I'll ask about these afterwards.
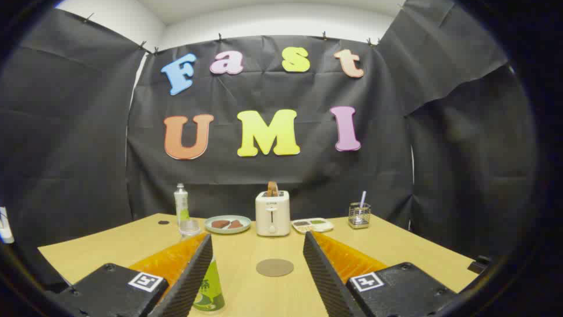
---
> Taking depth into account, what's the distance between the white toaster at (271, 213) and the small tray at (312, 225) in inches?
7.5
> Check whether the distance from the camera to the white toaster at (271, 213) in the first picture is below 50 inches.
Yep
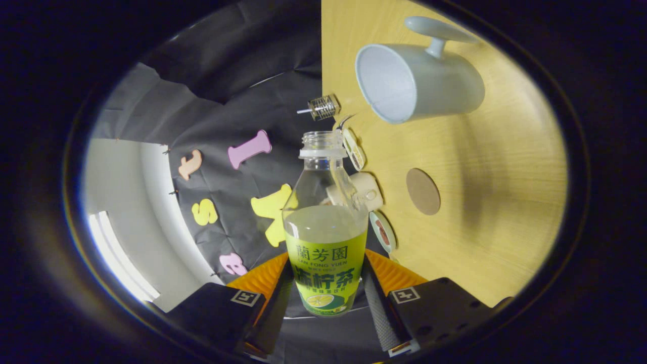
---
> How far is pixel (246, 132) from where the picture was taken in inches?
32.0
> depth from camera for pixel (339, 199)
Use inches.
3.9
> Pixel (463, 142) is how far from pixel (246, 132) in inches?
38.4
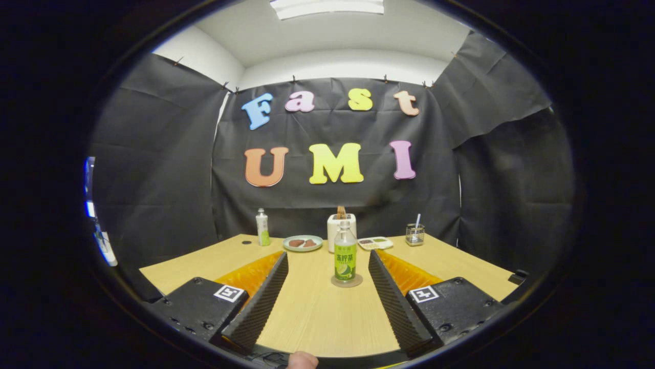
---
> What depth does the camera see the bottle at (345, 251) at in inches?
16.2
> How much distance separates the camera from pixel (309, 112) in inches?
41.9
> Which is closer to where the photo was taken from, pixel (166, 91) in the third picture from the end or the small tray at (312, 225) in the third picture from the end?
small tray at (312, 225) in the third picture from the end
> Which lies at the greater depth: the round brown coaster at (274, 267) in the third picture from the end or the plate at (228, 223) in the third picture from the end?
plate
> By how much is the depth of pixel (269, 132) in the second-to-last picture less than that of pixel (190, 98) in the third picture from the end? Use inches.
8.5
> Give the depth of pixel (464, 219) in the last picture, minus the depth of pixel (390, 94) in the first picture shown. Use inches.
-5.8
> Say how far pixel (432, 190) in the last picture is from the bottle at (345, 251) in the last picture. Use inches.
34.6
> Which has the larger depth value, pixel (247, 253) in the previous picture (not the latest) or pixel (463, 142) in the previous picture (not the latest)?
pixel (247, 253) in the previous picture (not the latest)
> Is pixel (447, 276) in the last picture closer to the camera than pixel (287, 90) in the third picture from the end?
Yep
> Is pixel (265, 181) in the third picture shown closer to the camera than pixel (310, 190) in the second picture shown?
Nope
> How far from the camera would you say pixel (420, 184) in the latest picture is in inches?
38.9
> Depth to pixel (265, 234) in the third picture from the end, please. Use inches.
24.2
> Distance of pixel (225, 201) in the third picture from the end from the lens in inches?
37.2
